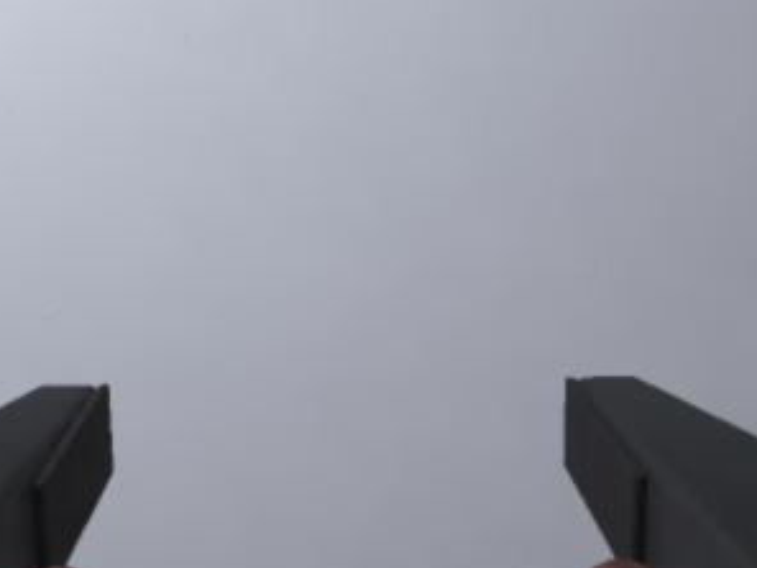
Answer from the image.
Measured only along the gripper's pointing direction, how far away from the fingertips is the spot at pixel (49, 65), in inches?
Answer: 4.1 in
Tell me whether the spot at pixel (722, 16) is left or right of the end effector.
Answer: right
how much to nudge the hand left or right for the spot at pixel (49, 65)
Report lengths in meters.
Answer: left by 0.067 m
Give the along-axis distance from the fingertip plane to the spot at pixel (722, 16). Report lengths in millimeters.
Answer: 33 mm
